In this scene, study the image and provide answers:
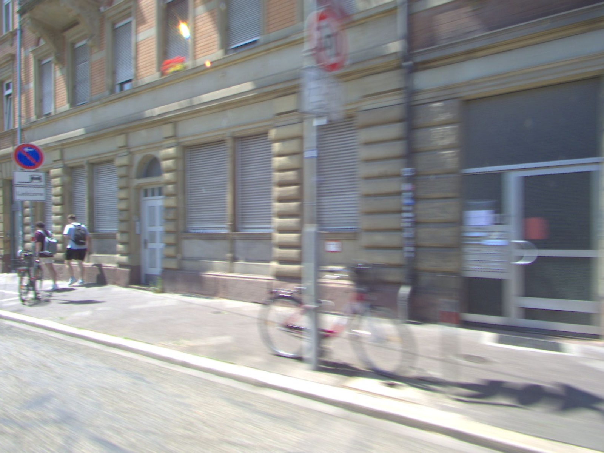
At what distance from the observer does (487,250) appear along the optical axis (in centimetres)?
559

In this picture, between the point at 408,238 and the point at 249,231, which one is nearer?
the point at 408,238

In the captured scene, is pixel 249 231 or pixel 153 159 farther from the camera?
pixel 153 159

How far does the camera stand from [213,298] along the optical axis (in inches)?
308

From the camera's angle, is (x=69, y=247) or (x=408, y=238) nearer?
(x=408, y=238)

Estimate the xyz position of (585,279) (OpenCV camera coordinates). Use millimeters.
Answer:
(3720, 668, 4950)

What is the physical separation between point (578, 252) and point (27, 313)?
9.01 m

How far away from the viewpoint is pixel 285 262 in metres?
7.17

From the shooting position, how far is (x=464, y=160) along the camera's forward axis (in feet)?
18.9

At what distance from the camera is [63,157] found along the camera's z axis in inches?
447

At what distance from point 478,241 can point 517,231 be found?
0.53 meters

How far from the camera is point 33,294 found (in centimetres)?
883

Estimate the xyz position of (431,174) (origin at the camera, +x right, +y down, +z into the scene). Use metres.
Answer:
(2.01, -0.77, 5.82)

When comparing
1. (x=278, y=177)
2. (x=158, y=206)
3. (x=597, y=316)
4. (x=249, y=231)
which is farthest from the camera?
(x=158, y=206)

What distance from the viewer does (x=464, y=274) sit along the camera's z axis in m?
5.75

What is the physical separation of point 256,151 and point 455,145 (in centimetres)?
398

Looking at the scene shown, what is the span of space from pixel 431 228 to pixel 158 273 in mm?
6992

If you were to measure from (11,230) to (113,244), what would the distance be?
261 inches

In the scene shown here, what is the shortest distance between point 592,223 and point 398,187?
2.55 metres

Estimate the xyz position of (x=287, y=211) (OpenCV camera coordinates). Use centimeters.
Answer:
(-28, -26, 703)

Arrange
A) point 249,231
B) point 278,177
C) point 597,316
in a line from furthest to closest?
point 249,231 > point 278,177 > point 597,316

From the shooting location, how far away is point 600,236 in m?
4.92

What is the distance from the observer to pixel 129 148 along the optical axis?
9688 mm
